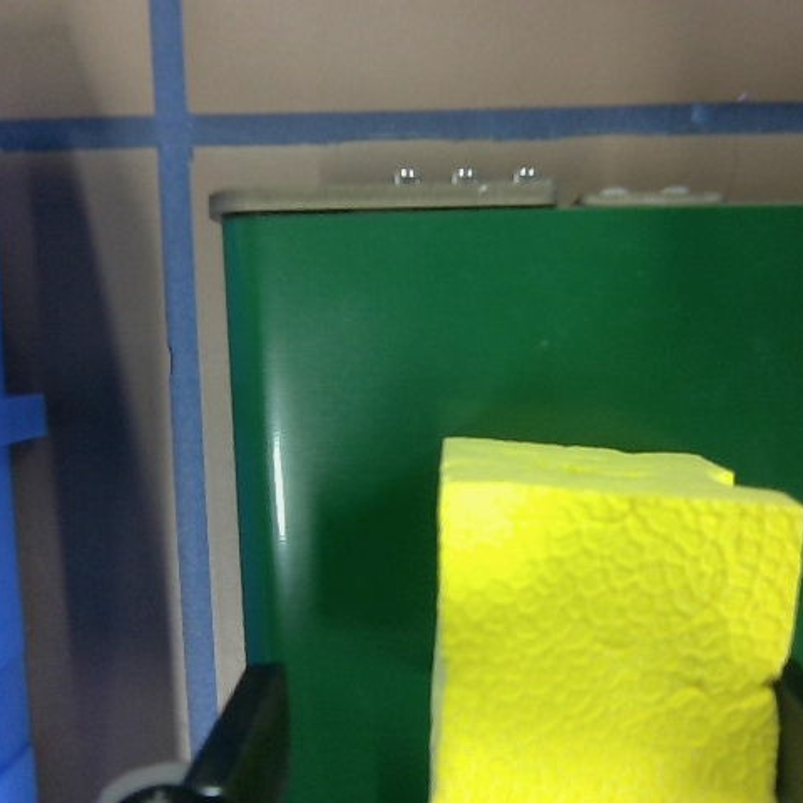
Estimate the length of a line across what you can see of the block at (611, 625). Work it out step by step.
Actual size ≈ 6.0 cm
Edge pixels: (438, 620), (794, 631)
Size in the image = √((794 − 438)² + (631 − 620)²) = 356 px
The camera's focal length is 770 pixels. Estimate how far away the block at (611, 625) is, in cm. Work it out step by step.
Depth = focal length × actual size / size in the image = 770 × 6.0 / 356 = 13.0 cm
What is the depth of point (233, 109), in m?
0.242
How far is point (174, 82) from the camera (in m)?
0.241
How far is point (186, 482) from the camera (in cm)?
25.3
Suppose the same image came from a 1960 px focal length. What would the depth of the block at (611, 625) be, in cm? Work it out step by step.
Depth = focal length × actual size / size in the image = 1960 × 6.0 / 356 = 33.0 cm
